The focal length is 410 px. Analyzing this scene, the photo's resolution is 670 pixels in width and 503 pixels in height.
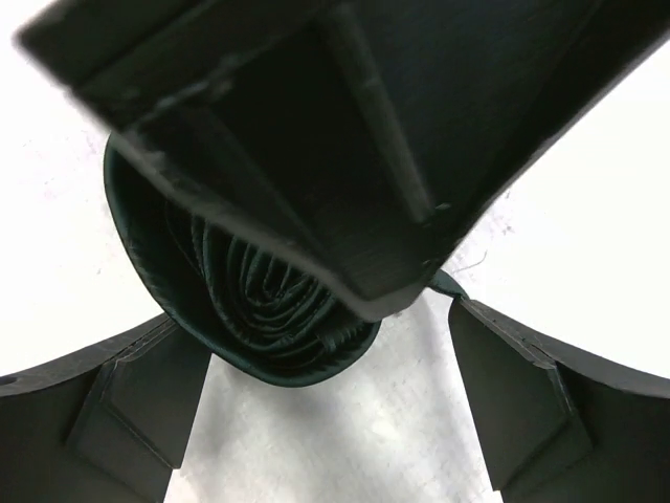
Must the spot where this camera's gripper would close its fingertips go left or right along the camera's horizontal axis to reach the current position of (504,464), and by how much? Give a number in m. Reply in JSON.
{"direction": "right", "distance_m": 0.047}

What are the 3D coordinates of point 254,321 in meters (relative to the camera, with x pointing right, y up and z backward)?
(-0.023, -0.021, -0.124)

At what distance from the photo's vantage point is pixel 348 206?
0.206 ft

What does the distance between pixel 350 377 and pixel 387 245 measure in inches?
4.56

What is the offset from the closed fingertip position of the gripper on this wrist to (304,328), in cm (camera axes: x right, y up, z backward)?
(-0.6, -0.5, 2.7)

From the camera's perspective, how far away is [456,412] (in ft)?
0.58

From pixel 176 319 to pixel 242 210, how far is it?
0.08 meters

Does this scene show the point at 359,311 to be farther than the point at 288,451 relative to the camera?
No

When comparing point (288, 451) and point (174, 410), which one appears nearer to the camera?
point (174, 410)

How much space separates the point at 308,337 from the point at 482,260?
4.15 inches

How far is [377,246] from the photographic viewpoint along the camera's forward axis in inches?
2.90

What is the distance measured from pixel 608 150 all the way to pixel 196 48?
0.24 meters

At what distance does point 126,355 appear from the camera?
0.09 meters

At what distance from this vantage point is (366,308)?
0.308ft

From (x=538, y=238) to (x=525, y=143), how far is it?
0.496 ft

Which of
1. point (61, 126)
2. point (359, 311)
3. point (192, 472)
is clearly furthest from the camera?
point (61, 126)

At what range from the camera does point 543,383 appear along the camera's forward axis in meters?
0.09

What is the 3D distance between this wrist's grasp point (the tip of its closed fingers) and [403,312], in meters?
0.05

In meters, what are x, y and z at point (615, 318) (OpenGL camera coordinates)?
(0.133, -0.032, -0.192)

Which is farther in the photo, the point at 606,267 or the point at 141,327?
the point at 606,267

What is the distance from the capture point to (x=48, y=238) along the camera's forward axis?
176 mm

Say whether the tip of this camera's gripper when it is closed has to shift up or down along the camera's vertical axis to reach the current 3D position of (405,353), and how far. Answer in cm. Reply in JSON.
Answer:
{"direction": "down", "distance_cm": 2.7}

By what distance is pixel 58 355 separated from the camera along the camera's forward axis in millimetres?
167

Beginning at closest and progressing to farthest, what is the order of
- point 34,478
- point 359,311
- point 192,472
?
point 34,478 → point 359,311 → point 192,472

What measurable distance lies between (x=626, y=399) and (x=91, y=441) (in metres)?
0.09

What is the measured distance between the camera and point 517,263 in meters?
0.19

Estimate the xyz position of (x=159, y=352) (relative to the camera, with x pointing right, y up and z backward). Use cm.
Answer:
(-4.4, -2.6, -10.4)
